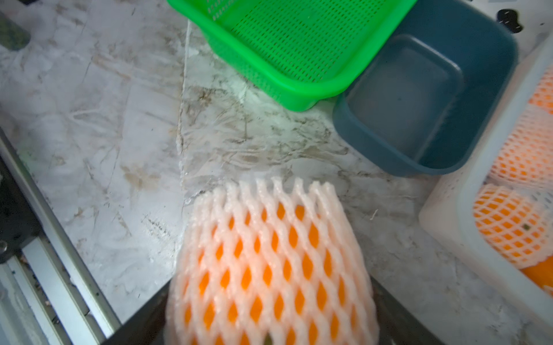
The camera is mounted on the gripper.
Can you tell if the surface at (x=293, y=30) is closer to the camera than the surface at (x=390, y=169)?
A) Yes
B) No
Answer: B
Which is at a greater distance from the camera, the surface at (x=383, y=183) or the surface at (x=147, y=306)?
A) the surface at (x=383, y=183)
B) the surface at (x=147, y=306)
Answer: A
How far is the surface at (x=400, y=124) from me, looking through this camera?
A) 42.6 cm
B) 28.8 cm
Answer: B
How far from the camera would you say the surface at (x=352, y=11) is?
A) 15.5 cm
B) 33.2 cm
Answer: B
what is distance of the surface at (x=107, y=193) to the camera
A) 38.7 cm
B) 25.9 cm
C) 17.3 cm
Answer: B
